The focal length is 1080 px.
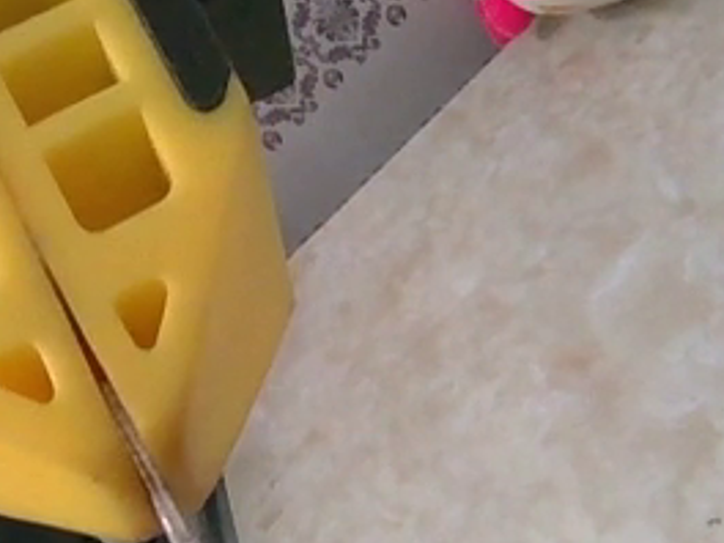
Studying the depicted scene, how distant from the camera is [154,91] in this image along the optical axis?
0.105m

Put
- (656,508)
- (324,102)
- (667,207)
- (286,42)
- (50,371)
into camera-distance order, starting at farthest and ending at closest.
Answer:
(324,102)
(667,207)
(656,508)
(286,42)
(50,371)

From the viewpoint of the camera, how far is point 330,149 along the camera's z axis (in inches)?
30.08

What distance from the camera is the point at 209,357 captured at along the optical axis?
0.101 meters

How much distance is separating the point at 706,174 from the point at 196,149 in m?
0.417

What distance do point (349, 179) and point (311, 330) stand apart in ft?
0.568

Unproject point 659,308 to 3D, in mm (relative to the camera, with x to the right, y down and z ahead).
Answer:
(121, 15, 453)

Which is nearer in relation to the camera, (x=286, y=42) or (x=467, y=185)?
(x=286, y=42)

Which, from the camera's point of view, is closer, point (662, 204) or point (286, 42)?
point (286, 42)

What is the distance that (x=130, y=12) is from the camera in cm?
10.8

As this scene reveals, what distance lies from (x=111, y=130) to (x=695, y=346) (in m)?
0.360

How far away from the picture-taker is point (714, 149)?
491 millimetres

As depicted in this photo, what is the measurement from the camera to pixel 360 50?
0.739 meters

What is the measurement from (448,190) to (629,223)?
0.148 meters

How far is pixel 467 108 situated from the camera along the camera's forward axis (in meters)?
0.674

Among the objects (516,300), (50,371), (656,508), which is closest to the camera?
(50,371)

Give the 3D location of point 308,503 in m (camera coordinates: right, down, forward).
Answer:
(-0.027, 0.115, 0.534)

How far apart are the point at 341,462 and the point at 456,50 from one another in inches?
13.33

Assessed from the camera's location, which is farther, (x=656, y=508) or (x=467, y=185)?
(x=467, y=185)

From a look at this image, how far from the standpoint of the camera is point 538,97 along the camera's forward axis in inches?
24.53

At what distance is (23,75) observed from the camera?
0.106 metres

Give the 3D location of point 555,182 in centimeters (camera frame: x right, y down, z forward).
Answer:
(9.7, -4.5, 56.0)
